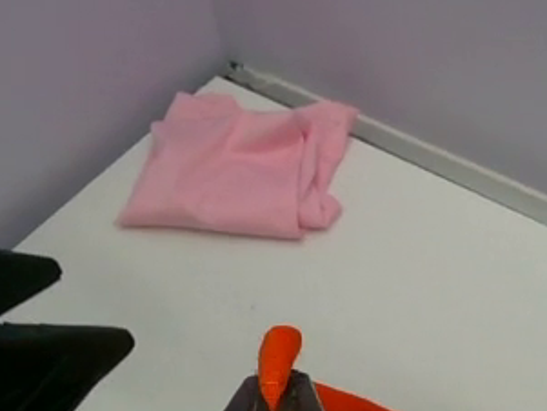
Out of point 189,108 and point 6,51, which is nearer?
point 6,51

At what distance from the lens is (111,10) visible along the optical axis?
80.2 cm

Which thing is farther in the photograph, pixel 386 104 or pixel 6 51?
pixel 386 104

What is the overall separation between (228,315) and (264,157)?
194 millimetres

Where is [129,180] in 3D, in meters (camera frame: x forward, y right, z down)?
(0.848, -0.165, -0.026)

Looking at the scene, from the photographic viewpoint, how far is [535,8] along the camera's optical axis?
0.61 metres

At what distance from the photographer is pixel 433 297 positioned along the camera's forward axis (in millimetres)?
671

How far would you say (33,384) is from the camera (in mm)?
301

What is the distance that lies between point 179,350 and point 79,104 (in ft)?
1.03

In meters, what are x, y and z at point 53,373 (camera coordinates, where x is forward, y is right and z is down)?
(0.308, -0.095, 0.073)

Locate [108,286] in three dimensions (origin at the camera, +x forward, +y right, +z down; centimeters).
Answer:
(74.6, -17.1, 8.5)

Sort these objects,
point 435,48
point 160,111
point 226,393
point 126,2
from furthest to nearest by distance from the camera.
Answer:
1. point 160,111
2. point 126,2
3. point 435,48
4. point 226,393

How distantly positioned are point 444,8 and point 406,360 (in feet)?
1.06

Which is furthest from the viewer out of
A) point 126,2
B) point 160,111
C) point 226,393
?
point 160,111

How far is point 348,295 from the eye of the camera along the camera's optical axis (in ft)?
2.26

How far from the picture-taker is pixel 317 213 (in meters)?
0.73

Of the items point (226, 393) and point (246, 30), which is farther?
point (246, 30)

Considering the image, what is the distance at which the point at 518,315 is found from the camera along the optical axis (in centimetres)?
64.2

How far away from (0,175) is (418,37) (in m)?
0.46

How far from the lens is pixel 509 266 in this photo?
0.68 metres

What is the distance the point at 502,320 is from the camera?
0.64 metres

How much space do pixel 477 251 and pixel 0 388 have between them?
1.689ft

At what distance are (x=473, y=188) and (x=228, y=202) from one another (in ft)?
0.85
